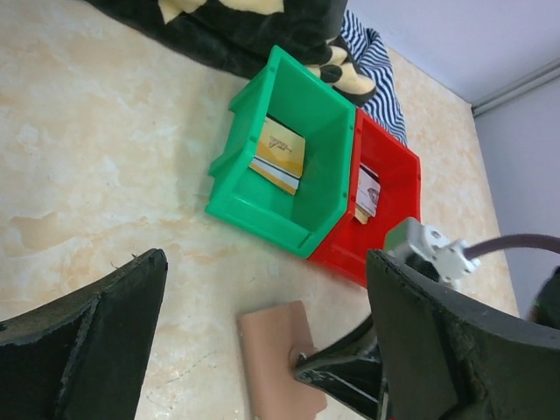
Which side of the frame, left or right, is free of the red bin at [388, 157]? left
Would nudging the camera leftward bring the red bin at [388, 157] closer to the middle of the view? no
